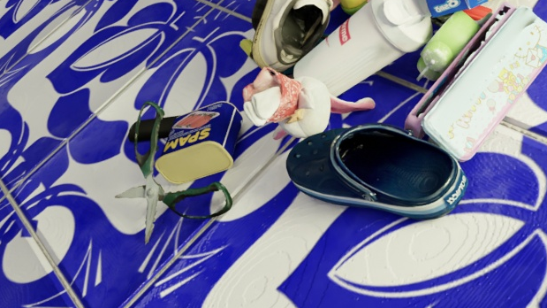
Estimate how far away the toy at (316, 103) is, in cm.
104.6
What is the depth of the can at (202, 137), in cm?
119.0
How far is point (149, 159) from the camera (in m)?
1.121
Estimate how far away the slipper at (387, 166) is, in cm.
95.5
